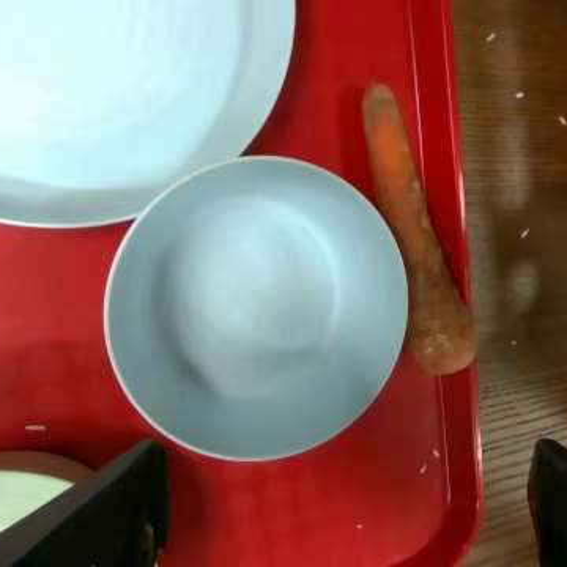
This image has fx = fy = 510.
In photo terms, if a rope tied to the carrot is pulled rightwards, does the carrot move toward the centre or away from the centre? Away from the centre
Which side of the image centre has room free of the carrot, right or left? Left
Is the plate at <40, 107> most distant from the left or right edge of the photo? Right
